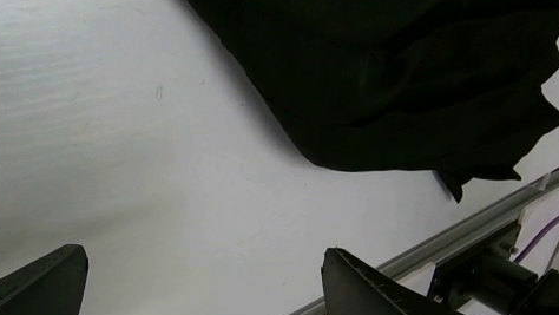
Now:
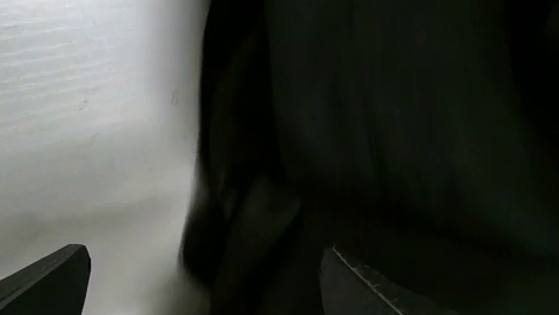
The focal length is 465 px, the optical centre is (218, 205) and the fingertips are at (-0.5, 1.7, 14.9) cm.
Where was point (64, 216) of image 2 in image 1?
[60, 216]
